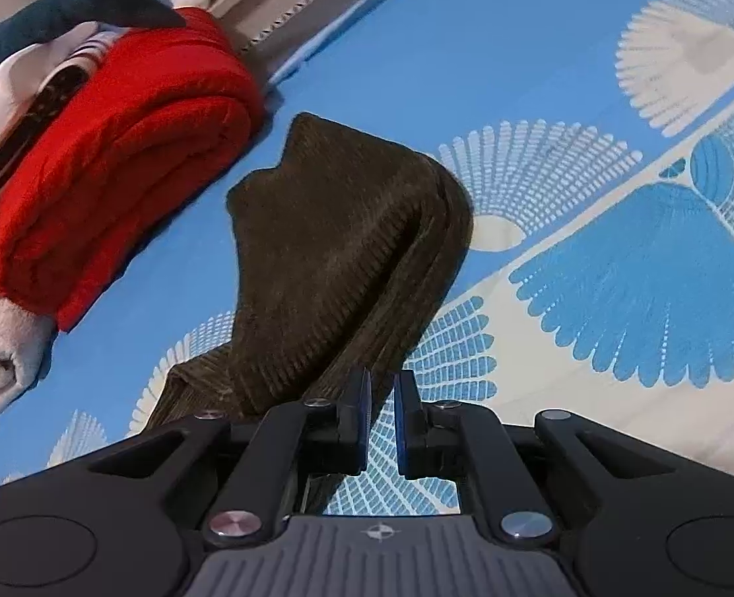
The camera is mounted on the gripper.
**So how far away from us is point [247, 37] in this picture? In millimeters, please.**
about 1010 mm

**Depth of point [132, 15] from the viewer? In millimeters, please.**
about 683 mm

**Camera-wise, point [164, 89] or point [487, 26], which is closer?**
point [487, 26]

